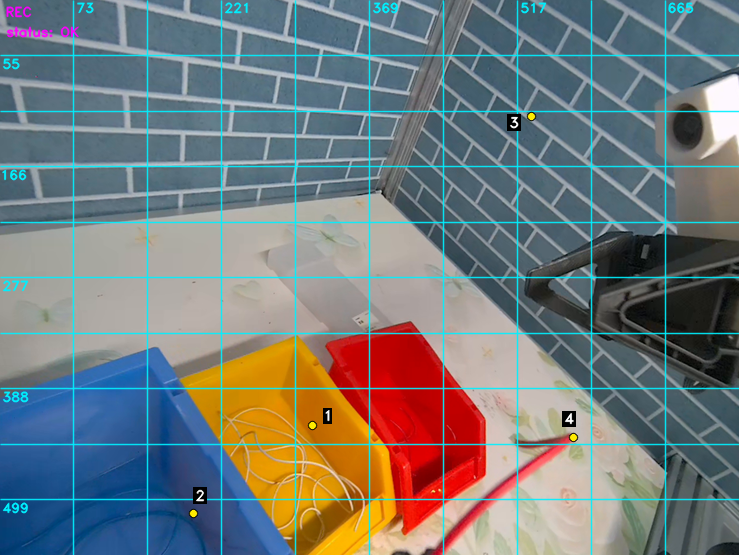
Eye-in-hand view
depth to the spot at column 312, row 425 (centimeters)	39.2
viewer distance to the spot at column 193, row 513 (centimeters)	30.8
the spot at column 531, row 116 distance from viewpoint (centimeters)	64.5
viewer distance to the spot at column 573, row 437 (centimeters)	51.7
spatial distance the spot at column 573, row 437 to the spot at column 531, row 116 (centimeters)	47.0
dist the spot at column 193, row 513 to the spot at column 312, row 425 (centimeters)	12.0
